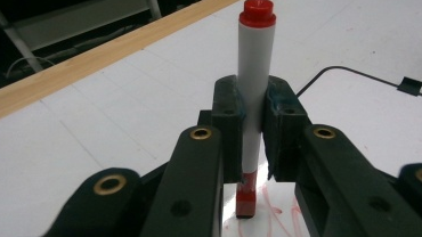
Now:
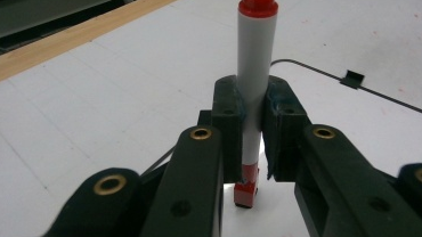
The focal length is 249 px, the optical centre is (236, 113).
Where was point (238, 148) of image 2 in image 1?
on the gripper
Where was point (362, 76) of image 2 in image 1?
[421, 83]
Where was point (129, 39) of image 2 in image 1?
[178, 47]
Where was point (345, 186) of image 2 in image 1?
on the gripper
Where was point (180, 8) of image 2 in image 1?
[223, 18]
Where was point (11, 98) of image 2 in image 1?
[77, 102]
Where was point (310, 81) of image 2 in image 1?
[366, 88]
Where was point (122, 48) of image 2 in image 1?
[173, 55]
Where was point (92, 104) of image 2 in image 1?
[152, 108]
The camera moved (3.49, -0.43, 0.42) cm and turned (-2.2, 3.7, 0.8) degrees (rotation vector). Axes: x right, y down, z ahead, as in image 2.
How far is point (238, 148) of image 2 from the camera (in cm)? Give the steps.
Match in image 1: it moves with the camera, so can't triangulate
Depth ~ 8.5 cm
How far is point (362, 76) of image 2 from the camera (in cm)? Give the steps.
Match in image 1: (421, 83)
Lens distortion: small
With the camera's turn undone = (421, 83) rotated by (2.2, -3.7, -0.8) degrees = (398, 72)
Disparity in x = 398 - 362 = 36 px
Pixels from centre = 398 - 236 = 162 px
Depth = (focal length * move right - pixels from centre * move ahead) / disparity = (249 * 3.49 - 162 * 0.42) / 36 = (869.01 - 68.04) / 36 = 800.97 / 36 = 22.2 cm
